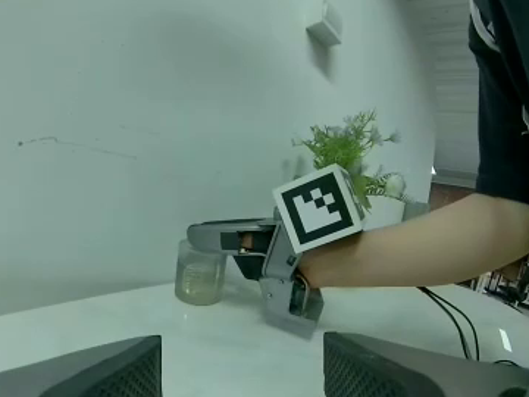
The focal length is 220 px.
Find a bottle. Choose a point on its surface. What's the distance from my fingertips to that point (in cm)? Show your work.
Where the fingertips would meet: pixel (259, 331), depth ≈ 11.0 cm
Bottle: pixel (200, 272), depth ≈ 27.4 cm
Ahead = object depth - fingertip depth = 27.4 - 11.0 = 16.4 cm
Right of the fingertips ≈ -6.3 cm
Down from the fingertips ≈ 0.1 cm
Straight-line distance = √(ahead² + right² + down²) = √(16.4² + (-6.3)² + 0.1²) = 17.6 cm
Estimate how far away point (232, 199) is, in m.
0.372
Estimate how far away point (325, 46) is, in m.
0.441
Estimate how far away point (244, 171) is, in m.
0.374
